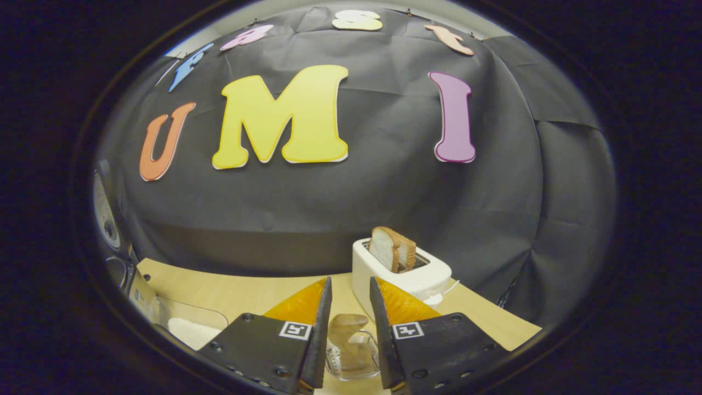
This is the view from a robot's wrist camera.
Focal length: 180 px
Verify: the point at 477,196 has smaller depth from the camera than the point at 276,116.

no

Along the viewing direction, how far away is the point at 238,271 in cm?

44.8 cm

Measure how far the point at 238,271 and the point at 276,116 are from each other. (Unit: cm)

49.2 cm

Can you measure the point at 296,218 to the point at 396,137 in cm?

30.0 cm

